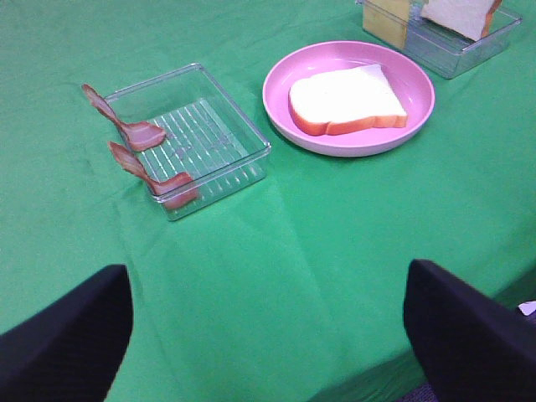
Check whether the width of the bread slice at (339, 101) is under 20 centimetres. Yes.
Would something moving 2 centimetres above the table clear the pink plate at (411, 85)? No.
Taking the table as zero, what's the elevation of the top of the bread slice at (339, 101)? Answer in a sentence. Its top is 2.9 centimetres up.
